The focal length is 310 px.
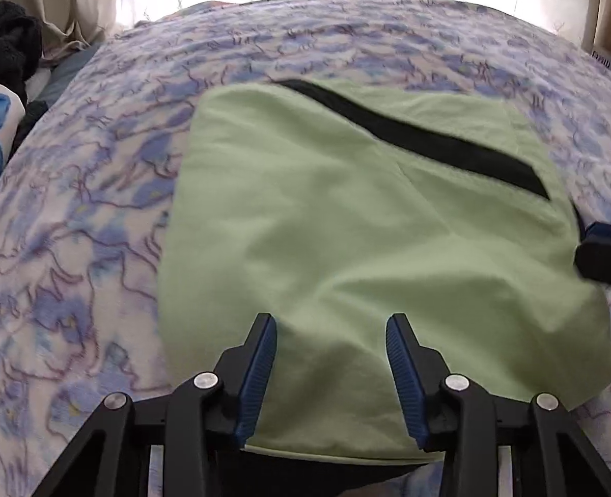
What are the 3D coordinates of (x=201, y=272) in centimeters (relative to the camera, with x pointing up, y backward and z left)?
(-1.3, -15.9, 5.5)

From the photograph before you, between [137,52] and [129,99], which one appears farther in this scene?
[137,52]

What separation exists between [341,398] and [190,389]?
0.077 m

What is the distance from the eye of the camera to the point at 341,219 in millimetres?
193

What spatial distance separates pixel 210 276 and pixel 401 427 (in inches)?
4.63

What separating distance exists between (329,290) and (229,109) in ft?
0.561

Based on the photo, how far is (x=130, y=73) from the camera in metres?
0.412

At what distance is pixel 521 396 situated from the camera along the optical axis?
0.422 feet

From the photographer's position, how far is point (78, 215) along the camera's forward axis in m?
0.246

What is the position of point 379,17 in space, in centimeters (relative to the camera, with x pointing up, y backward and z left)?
(47.9, -50.7, -14.5)

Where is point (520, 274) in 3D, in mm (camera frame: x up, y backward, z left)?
(-17, -164, -135)

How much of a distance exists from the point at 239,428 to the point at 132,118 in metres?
0.382

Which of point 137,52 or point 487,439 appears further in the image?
point 137,52

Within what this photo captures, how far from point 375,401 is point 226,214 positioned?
5.03 inches

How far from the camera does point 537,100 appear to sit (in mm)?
330

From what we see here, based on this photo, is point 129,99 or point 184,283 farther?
point 129,99

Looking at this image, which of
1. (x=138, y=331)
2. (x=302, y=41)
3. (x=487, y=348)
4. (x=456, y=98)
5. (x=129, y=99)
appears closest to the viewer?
(x=487, y=348)

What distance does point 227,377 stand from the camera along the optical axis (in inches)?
3.28

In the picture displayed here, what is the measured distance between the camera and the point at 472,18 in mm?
564

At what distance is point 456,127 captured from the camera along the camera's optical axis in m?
0.219

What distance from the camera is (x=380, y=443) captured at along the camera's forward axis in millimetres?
115

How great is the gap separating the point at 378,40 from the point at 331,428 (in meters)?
0.517

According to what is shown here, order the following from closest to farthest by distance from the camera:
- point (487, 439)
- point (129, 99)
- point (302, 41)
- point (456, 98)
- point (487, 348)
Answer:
point (487, 439) → point (487, 348) → point (456, 98) → point (129, 99) → point (302, 41)
